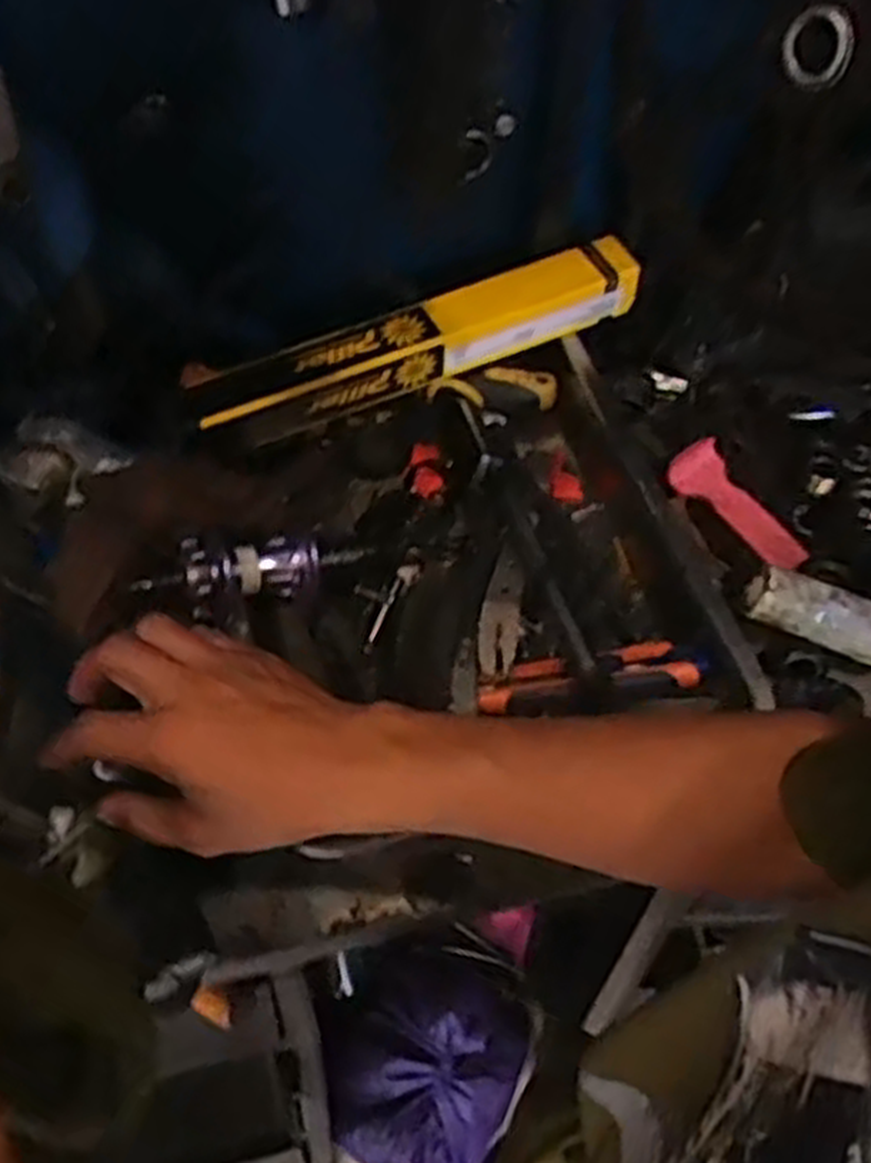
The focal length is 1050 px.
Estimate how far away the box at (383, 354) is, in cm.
74.6
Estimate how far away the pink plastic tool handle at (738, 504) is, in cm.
77.5
